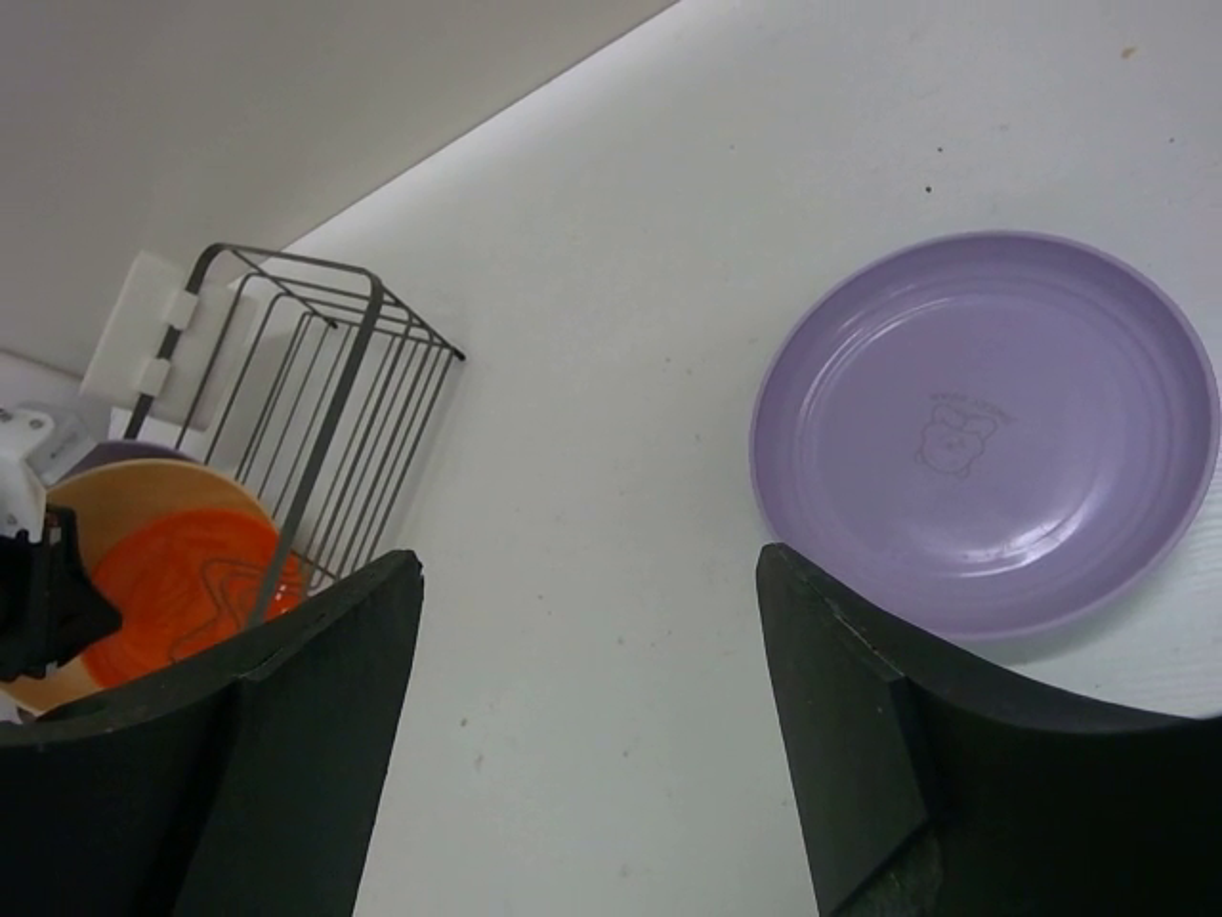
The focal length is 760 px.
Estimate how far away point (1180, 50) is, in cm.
36.5
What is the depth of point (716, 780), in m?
0.393
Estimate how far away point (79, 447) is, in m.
0.424
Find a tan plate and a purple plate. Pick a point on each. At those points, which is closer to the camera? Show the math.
Tan plate: at (121, 497), depth ≈ 52.1 cm
Purple plate: at (986, 428), depth ≈ 35.6 cm
Compare the depths: 35.6 < 52.1
Closer to the camera: purple plate
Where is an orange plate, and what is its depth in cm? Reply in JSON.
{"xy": [180, 581], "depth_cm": 54.0}
